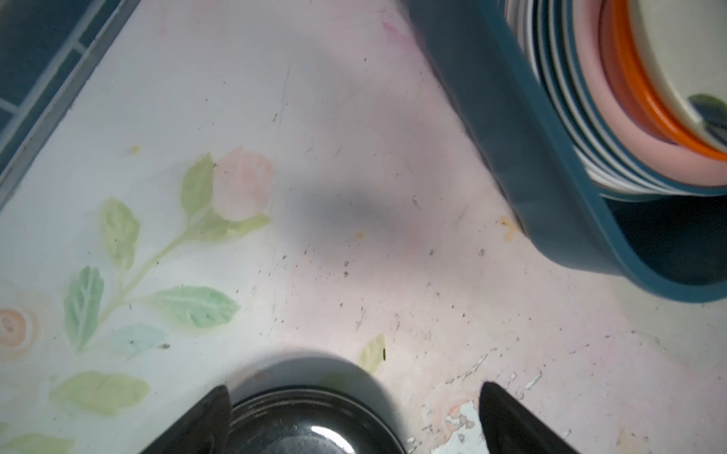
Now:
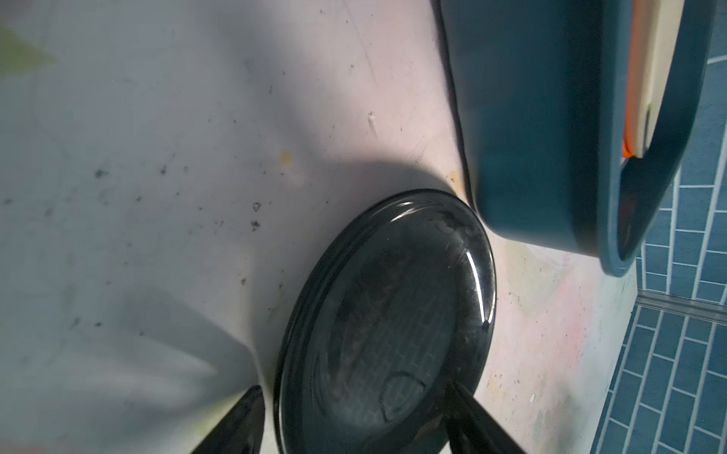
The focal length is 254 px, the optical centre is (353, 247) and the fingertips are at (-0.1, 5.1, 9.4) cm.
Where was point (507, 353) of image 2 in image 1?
[653, 410]
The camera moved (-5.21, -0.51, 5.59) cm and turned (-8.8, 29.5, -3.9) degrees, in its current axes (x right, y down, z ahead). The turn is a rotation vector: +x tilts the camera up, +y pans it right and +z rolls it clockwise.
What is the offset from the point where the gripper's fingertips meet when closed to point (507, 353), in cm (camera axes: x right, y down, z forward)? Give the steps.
In image 1: (653, 410)
Lens distortion: small
Without the rotation = (653, 410) rotated by (8.8, -29.5, 3.9) degrees = (432, 330)
Disparity in x = 432 − 507 = -75 px
Pixels from centre = 432 − 353 = 79 px
Depth = (focal length × move right − pixels from centre × move ahead) / disparity = (254 × (-5.21) − 79 × 5.59) / (-75) = (-1323.34 − 441.61) / (-75) = -1764.95 / (-75) = 23.5 cm
Right of the camera ≈ 14.3 cm
Down from the camera ≈ 9.1 cm
From the fingertips = (right, down, depth) − fingertips = (14.3, 9.1, 23.5) − (-0.1, 5.1, 9.4) = (14.4, 4.0, 14.1) cm
Between the fingers? no
